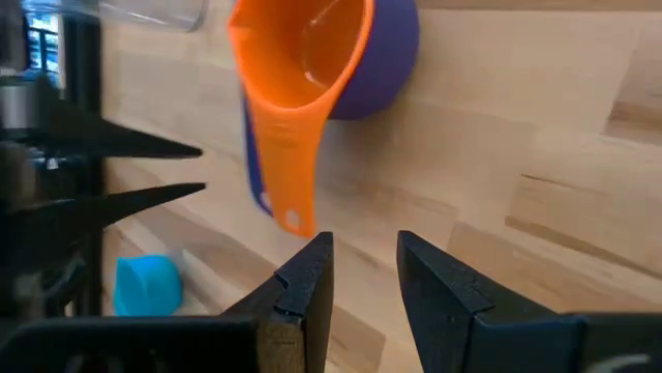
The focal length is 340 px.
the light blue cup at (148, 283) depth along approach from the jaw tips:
7 inches.
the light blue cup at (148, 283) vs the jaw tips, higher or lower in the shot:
Lower.
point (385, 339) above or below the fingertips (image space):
Below.
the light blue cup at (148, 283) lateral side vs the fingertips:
Left.
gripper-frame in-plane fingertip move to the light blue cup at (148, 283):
8 inches to the left, 6 inches down.
